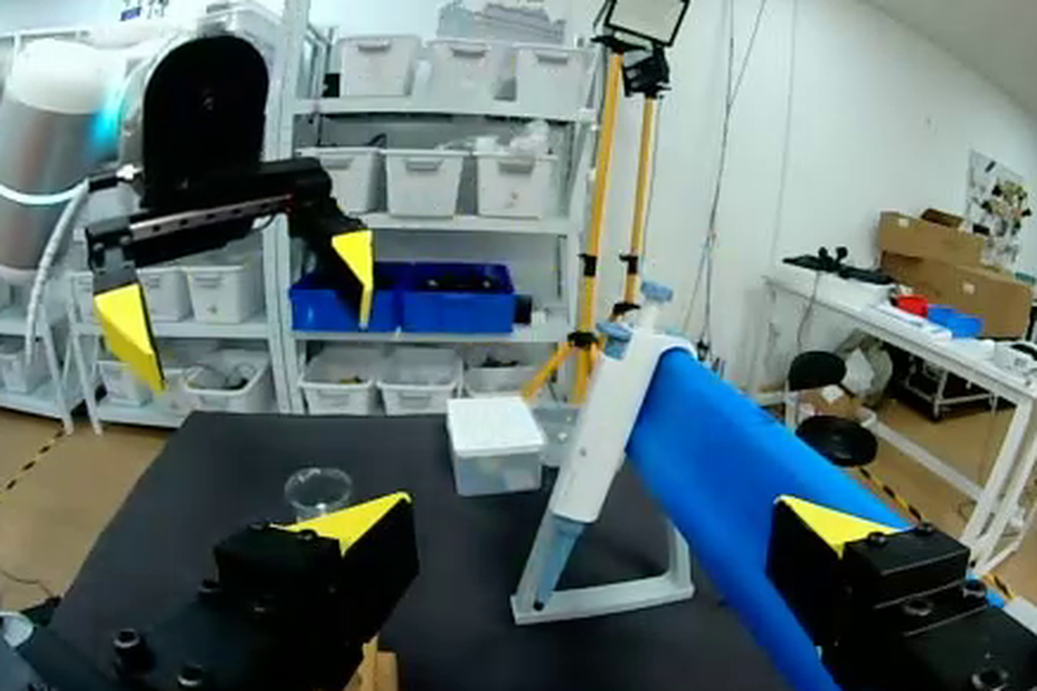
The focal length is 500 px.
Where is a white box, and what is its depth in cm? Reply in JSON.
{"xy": [494, 430], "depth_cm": 56.8}
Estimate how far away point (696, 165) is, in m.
2.45
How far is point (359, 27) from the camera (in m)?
1.81
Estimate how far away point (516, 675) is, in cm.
31.7
